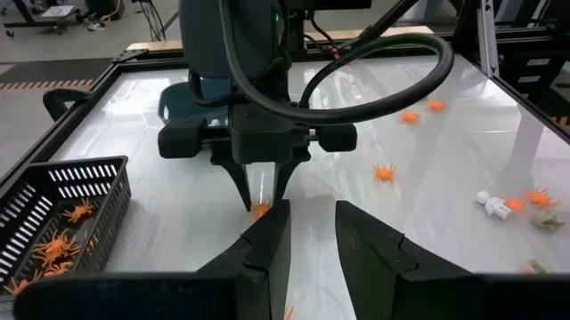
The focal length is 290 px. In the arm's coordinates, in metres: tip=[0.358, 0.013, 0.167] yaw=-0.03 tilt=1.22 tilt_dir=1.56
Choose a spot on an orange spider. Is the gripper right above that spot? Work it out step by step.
Orange spider: pixel (385, 176)
Going straight down, the gripper lands: below the picture
Error right in the picture ≈ 0.100 m
Error up in the picture ≈ 0.188 m
Picture right, in the arm's axes = (cos(yaw), sin(yaw)) = (cos(-0.03), sin(-0.03)) = (1.000, -0.030)
Picture up, in the arm's axes = (-sin(yaw), cos(yaw)) = (0.030, 1.000)
Move = error right × picture right + error up × picture up = 0.100 × (1.000, -0.030) + 0.188 × (0.030, 1.000) = (0.106, 0.185) m
Target = tip + move = (0.358, 0.013) + (0.106, 0.185) = (0.464, 0.198) m
Distance to move = √(0.106² + 0.185²) = 0.213 m
Lined up (within 0.02 m)? 0.213 ≥ 0.02, so no
